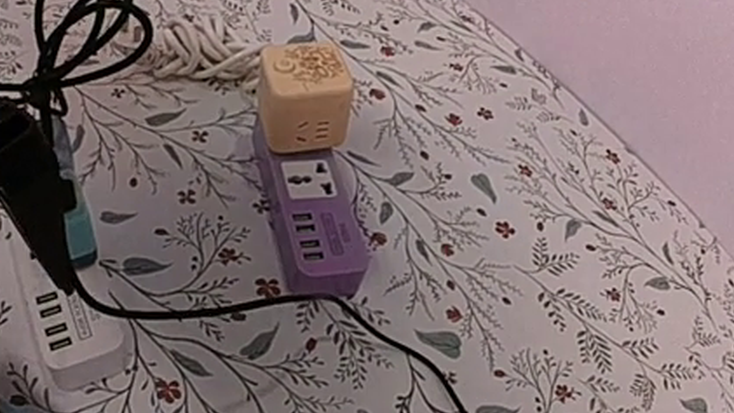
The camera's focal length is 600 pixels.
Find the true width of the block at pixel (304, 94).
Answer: 6.1 centimetres
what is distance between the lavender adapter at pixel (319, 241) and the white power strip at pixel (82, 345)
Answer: 16.1 centimetres
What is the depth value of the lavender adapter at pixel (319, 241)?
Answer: 38.0 centimetres
